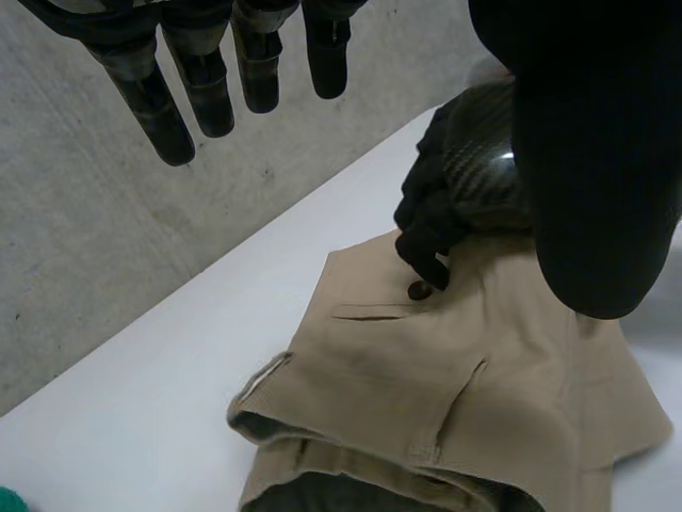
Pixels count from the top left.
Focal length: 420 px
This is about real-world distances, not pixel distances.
| d(the spot at (x=356, y=112), the spot at (x=276, y=187)) | 234 mm. |
| farthest of the spot at (x=215, y=212) and the spot at (x=169, y=338) | The spot at (x=215, y=212). |
| distance camera to the spot at (x=78, y=157) | 572 mm. |
| the spot at (x=78, y=157) to the spot at (x=169, y=338) straight line | 287 mm. |
| distance camera to the spot at (x=276, y=187) | 753 mm. |
| depth order the spot at (x=356, y=112) vs the spot at (x=84, y=317) - farther | The spot at (x=356, y=112). |
